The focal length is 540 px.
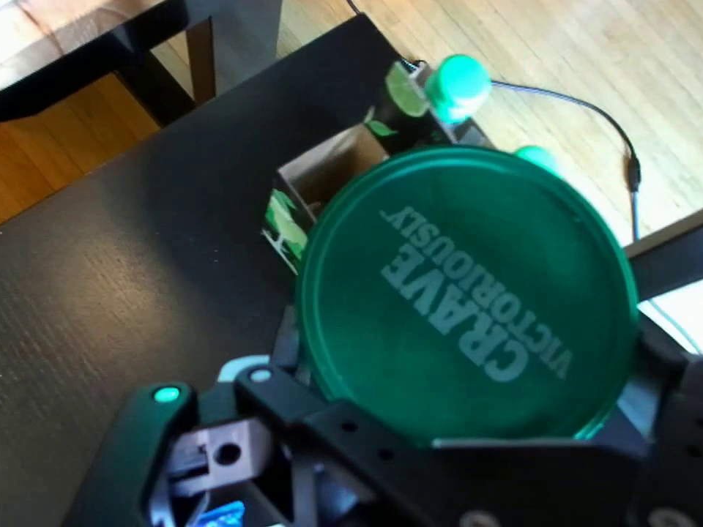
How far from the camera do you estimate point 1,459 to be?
1.024 feet

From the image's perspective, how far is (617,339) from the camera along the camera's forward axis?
141 mm

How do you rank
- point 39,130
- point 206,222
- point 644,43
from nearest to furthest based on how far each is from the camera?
point 206,222 < point 39,130 < point 644,43

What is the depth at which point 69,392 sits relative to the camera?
0.33 metres

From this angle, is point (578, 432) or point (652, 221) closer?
point (578, 432)

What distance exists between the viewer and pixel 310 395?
0.11 metres

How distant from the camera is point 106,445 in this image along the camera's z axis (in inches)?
3.78

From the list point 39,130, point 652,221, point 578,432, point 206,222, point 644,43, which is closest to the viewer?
point 578,432

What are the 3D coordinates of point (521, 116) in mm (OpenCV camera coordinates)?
(459, -398, 1453)

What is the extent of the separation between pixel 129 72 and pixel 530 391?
1.19m

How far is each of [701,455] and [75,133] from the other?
1.35 m

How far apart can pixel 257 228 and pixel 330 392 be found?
0.861 feet

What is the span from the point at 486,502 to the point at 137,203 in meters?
0.34

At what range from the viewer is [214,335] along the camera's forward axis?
1.159ft

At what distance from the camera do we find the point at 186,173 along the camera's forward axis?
0.38 m

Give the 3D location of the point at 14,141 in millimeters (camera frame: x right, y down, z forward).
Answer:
(-741, -268, 1184)

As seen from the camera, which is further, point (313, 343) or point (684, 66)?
point (684, 66)

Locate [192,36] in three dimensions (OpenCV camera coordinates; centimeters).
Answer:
(-18.3, -26.2, 62.2)

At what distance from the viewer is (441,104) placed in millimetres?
242

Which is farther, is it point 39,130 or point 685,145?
point 685,145

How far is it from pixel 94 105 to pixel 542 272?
1.31 meters

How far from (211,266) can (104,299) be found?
70mm

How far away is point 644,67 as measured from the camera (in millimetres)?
1592
